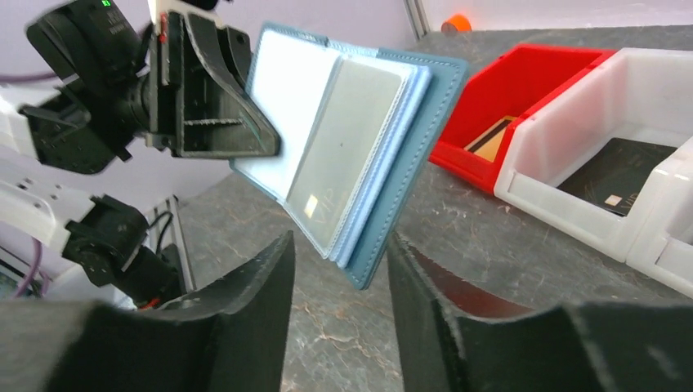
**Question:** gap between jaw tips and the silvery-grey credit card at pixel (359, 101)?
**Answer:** 7 cm

